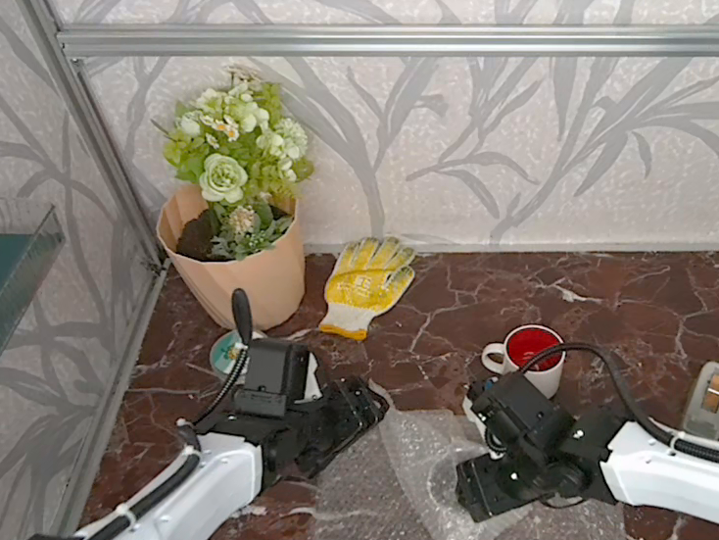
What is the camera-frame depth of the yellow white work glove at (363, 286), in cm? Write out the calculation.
Opposite edges: (328, 275), (398, 298)
Real span: about 12.5 cm
Span in pixels = sqrt((398 - 328)^2 + (298 - 275)^2) = 74 px
Focal length: about 720 px
Depth = focal length * real span / span in pixels = 720 * 12.5 / 74 = 121.6 cm
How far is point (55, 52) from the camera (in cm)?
94.5
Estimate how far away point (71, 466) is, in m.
1.032
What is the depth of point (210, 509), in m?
0.556
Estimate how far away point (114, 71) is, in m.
1.008
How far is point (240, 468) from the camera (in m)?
0.599
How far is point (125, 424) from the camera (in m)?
1.021
